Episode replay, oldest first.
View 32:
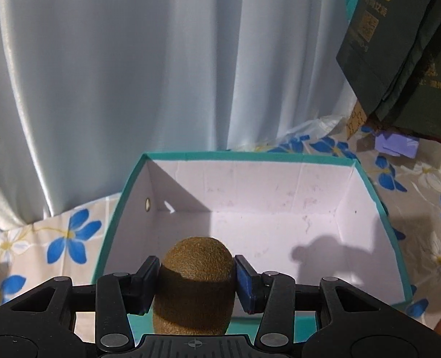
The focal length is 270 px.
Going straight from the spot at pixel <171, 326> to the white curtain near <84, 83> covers 0.317 metres.
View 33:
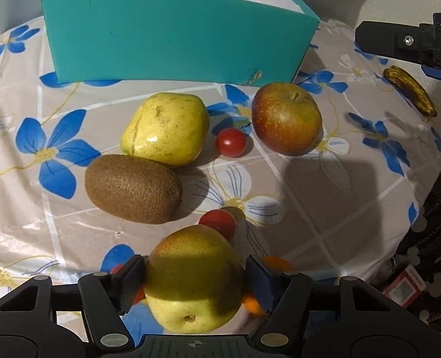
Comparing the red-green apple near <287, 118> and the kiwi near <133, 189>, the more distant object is the red-green apple.
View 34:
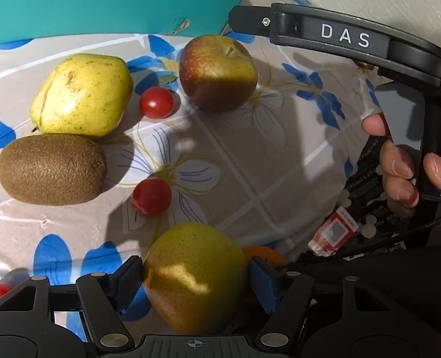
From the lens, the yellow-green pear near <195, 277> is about 0.115 metres away.
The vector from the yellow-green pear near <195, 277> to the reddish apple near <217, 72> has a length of 0.148 metres.
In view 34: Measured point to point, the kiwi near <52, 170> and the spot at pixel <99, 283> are 0.075 metres apart.
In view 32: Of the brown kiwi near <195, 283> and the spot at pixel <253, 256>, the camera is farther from the spot at pixel <253, 256>.
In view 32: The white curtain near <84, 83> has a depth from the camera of 0.308 metres.
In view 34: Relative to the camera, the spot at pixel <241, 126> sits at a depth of 0.255 metres.
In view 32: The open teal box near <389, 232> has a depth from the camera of 0.244 metres.
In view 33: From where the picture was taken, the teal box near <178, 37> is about 0.244 metres away.
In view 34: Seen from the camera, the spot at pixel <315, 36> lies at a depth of 0.101 metres.
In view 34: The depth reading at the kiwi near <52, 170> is 0.126 metres.
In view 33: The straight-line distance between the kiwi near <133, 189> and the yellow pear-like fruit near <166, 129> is 0.049 metres.
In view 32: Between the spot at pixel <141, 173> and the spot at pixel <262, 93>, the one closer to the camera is the spot at pixel <141, 173>.
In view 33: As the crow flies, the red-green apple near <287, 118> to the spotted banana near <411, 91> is 0.431 metres.
